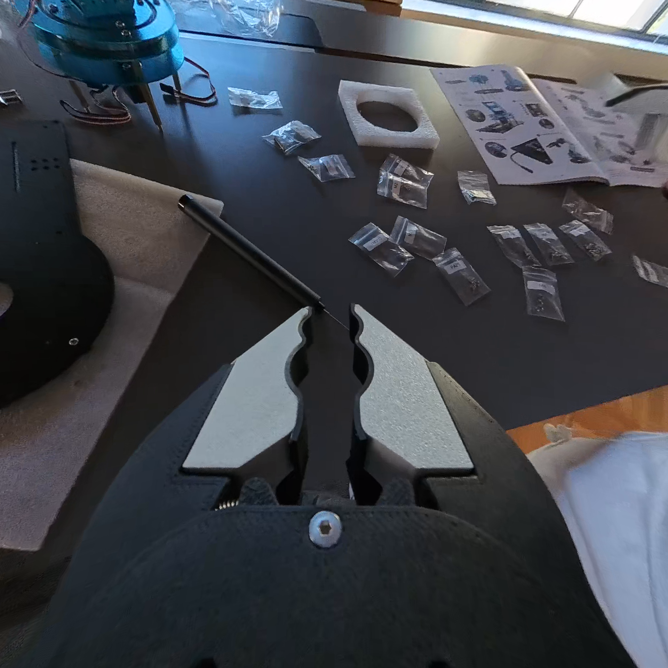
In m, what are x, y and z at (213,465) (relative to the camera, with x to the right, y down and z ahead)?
(-0.028, 0.030, 0.065)

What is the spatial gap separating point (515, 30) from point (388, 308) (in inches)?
174.90

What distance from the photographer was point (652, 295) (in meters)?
0.34

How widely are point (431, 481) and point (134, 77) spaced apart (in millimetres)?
386

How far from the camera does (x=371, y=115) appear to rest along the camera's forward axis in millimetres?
393

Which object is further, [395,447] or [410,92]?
[410,92]

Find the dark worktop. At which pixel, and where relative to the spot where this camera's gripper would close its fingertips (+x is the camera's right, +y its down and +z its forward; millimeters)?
(253, 188), offset (-85, -139, 143)

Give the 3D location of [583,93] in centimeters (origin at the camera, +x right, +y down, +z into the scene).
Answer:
(49.9, -48.1, 56.1)

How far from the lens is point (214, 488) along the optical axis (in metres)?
0.06

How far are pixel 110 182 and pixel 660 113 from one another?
1.749 ft

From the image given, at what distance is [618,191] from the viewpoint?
0.43 metres

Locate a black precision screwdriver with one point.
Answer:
(249,253)

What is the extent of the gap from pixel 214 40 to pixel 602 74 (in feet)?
2.71

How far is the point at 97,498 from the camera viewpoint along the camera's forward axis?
16.7cm

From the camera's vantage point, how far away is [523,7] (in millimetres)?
2991

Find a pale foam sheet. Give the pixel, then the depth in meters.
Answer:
(137, 231), 0.243 meters

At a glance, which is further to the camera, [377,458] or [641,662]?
[641,662]

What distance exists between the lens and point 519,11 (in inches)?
118.37

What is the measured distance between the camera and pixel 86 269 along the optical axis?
0.709 feet

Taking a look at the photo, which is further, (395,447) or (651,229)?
(651,229)
